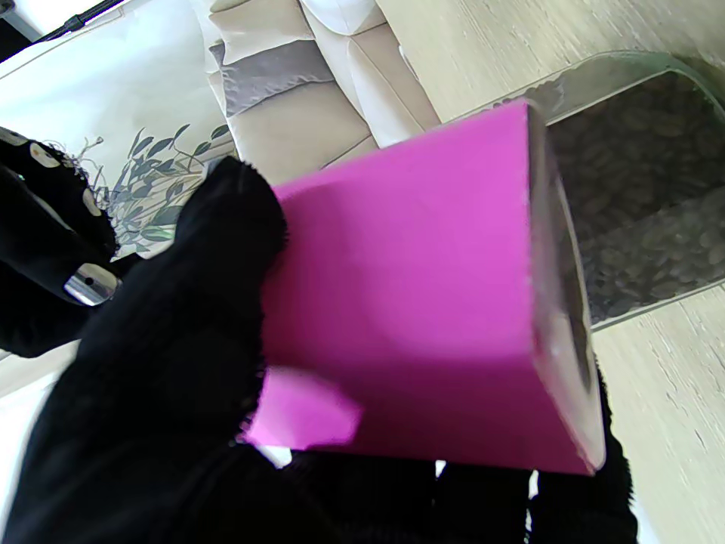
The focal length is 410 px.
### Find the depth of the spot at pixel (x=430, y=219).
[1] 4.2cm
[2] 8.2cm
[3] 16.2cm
2

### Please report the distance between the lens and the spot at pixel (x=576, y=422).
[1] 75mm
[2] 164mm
1

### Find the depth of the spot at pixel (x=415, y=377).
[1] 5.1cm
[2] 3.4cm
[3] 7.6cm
3

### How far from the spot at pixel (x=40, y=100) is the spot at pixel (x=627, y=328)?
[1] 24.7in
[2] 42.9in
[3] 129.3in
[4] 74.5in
2

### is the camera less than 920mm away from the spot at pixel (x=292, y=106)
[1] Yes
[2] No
1

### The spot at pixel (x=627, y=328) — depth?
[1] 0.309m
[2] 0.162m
1

